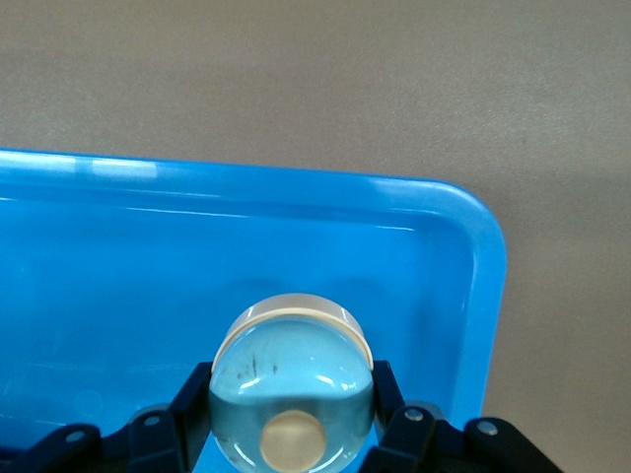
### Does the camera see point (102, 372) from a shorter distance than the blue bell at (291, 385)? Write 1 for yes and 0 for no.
0

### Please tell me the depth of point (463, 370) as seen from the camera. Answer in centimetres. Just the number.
17.0

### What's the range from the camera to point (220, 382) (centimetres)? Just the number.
12.2

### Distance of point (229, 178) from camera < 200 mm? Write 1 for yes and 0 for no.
1

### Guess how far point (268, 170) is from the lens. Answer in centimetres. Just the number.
15.0

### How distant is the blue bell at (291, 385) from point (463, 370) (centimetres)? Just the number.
9.2

